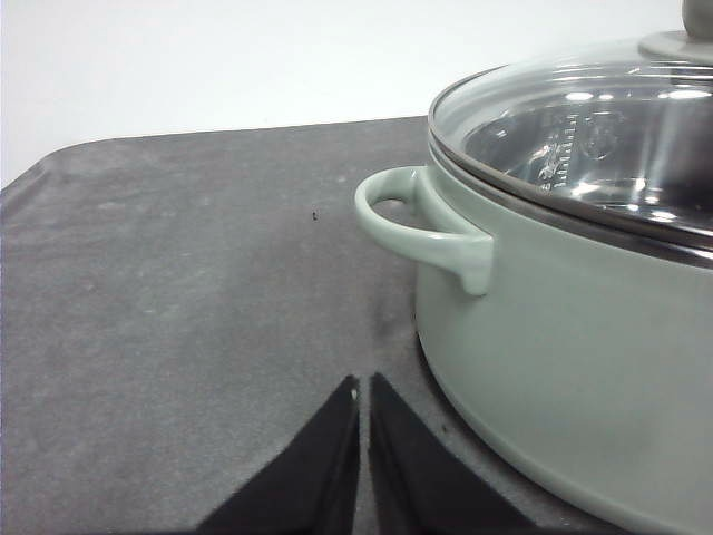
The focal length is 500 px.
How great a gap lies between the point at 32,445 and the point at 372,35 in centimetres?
59.1

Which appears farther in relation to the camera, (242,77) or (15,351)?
(242,77)

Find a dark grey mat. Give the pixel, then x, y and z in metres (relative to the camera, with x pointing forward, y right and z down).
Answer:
(168, 336), at (0.341, -0.136, 0.047)

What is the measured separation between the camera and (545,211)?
0.158 metres

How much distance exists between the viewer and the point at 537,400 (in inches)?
7.51

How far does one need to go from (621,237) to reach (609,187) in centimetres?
22.2

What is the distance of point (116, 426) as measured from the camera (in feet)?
0.913

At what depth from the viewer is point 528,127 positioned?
1.007 ft

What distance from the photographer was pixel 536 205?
16.0cm

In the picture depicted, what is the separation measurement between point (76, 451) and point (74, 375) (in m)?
0.064

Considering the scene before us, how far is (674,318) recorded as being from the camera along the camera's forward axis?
14.2cm

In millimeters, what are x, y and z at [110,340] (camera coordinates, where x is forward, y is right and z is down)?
(341, -174, 49)

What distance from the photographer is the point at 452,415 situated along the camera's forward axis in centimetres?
27.2

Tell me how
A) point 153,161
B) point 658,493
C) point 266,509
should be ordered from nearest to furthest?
point 266,509, point 658,493, point 153,161

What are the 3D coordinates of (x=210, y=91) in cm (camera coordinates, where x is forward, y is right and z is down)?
(68.2, -21.6, -23.5)

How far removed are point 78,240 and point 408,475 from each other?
0.475 m

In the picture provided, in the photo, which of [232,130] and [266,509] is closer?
[266,509]

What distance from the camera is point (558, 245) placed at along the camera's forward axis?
6.17 inches

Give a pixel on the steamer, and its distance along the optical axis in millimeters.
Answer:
(568, 313), 164 millimeters
